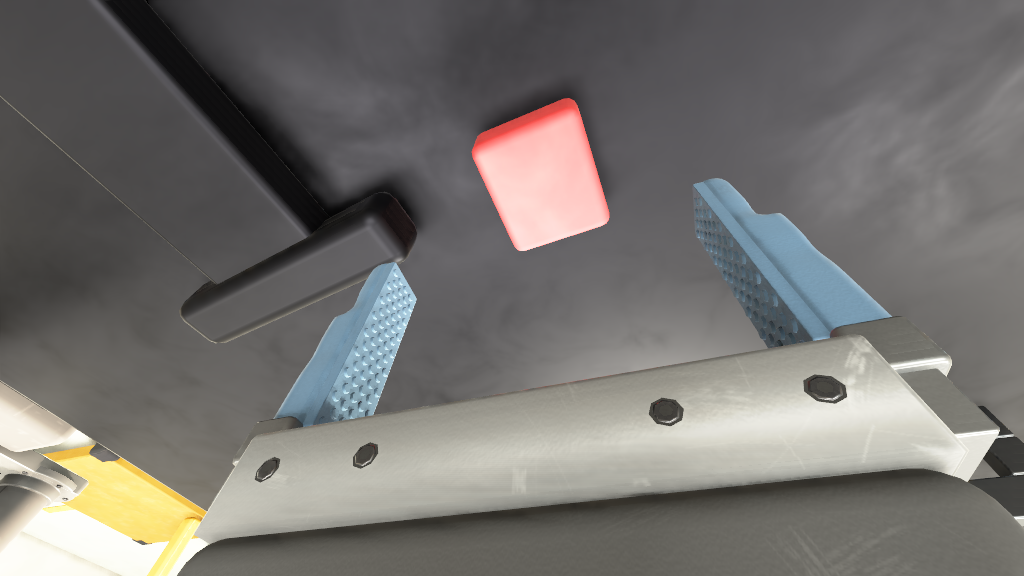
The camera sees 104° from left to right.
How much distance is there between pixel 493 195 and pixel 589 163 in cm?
5.4

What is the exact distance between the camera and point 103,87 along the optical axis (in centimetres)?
20.1

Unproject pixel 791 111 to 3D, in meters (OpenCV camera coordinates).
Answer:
(0.152, -0.096, 0.220)

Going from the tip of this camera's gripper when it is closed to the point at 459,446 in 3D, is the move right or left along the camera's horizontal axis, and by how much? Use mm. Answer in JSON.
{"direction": "left", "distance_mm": 19}

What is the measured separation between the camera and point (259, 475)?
0.243ft

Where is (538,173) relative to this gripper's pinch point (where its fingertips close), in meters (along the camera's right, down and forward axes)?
(0.004, -0.046, 0.063)

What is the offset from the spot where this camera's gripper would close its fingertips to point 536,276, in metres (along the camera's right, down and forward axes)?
(0.008, 0.007, 0.140)

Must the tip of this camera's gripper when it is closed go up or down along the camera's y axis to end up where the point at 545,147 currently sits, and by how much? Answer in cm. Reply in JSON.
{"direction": "up", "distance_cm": 5.7}

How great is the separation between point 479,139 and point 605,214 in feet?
0.267

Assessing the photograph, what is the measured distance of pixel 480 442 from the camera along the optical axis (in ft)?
0.214

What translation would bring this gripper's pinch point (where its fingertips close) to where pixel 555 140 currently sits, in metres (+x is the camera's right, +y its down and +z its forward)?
(0.012, -0.060, 0.053)

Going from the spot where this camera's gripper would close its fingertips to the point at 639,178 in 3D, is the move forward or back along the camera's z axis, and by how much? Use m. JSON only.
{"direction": "forward", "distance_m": 0.093}

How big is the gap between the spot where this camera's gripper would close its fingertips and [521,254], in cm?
13.0

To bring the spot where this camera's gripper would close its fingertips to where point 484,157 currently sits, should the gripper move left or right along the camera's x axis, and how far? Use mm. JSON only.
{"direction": "left", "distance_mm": 25}

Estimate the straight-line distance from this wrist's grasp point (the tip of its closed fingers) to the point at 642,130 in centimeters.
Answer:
12.4

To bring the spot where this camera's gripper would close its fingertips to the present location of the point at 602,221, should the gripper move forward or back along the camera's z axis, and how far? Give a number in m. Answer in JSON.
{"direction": "forward", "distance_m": 0.079}

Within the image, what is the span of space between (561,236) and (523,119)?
6.8 centimetres

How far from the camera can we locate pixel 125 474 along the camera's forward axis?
2.030m

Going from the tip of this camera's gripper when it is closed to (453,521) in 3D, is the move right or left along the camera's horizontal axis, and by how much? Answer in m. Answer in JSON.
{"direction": "left", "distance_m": 0.018}

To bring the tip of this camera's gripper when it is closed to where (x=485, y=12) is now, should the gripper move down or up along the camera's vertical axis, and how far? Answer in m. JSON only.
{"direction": "up", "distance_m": 0.120}
